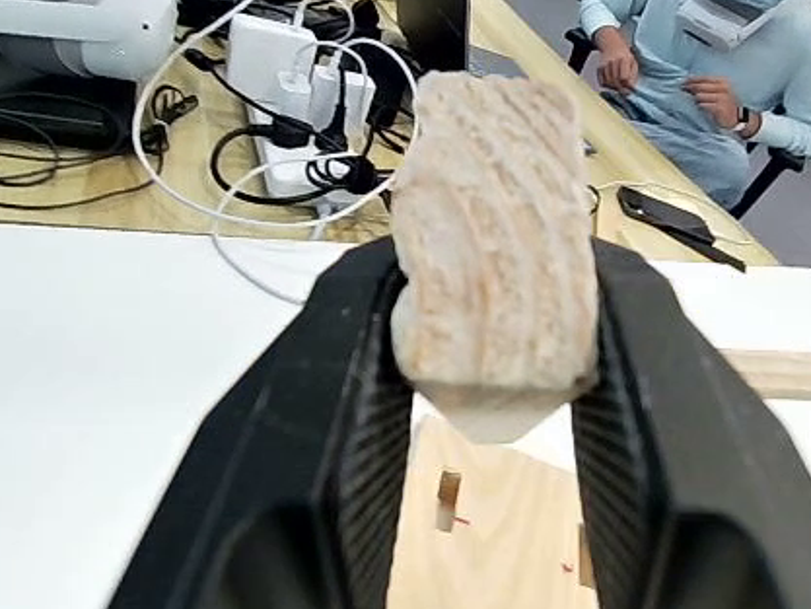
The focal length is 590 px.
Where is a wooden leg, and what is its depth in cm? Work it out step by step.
Location: (489, 238)
Edges: (400, 259), (594, 255)
Apparent size = sqrt((594 - 400)**2 + (259 - 255)**2) = 194 px
Real size ~ 2.4 cm
Depth = focal length * real size / apparent size = 590 * 2.4 / 194 = 7.3 cm
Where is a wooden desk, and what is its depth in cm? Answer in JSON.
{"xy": [53, 214], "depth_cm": 42.4}
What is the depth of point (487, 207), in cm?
7.6
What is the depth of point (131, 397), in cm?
34.0
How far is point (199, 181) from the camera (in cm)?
51.3
